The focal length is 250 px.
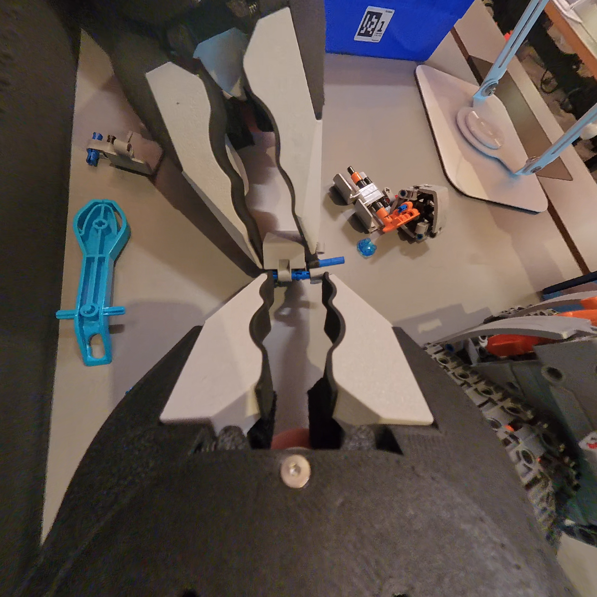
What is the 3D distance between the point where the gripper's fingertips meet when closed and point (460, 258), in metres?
0.187

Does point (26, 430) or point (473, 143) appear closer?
point (26, 430)

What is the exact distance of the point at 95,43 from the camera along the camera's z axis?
19.8 cm

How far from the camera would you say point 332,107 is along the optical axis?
26.4 cm

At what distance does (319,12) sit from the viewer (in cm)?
10.1

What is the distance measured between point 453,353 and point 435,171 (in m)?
0.231

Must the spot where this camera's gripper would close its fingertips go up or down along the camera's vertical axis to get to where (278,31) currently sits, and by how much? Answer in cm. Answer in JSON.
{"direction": "up", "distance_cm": 9.6}

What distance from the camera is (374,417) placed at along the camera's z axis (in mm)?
64

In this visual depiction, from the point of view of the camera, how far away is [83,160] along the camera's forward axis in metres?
0.165

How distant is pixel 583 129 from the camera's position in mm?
188

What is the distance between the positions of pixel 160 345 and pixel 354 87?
33.9cm

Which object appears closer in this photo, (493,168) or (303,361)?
(303,361)

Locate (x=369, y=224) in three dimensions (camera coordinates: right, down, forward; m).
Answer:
(0.059, -0.061, 0.205)

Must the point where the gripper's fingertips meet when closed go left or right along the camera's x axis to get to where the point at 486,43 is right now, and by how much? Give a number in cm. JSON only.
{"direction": "right", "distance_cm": 35.2}

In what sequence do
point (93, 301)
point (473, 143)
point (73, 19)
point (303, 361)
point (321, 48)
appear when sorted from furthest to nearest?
point (473, 143), point (73, 19), point (303, 361), point (93, 301), point (321, 48)

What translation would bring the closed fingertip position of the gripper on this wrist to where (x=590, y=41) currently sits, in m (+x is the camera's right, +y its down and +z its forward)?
(1.383, -1.205, 1.035)

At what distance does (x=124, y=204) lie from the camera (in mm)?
164

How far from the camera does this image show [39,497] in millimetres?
107

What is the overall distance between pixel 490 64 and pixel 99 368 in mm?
696

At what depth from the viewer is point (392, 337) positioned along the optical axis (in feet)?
0.289

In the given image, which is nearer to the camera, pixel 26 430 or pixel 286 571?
pixel 286 571

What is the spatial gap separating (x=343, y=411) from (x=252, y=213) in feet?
0.532

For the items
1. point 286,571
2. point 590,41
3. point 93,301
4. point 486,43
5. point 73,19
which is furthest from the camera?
point 590,41

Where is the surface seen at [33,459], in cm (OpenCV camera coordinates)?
(-11.3, 6.9, 10.7)

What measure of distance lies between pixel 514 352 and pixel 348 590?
0.152 m

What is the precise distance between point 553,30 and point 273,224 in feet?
7.520

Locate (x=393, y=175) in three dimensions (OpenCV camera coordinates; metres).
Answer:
(0.098, -0.127, 0.258)
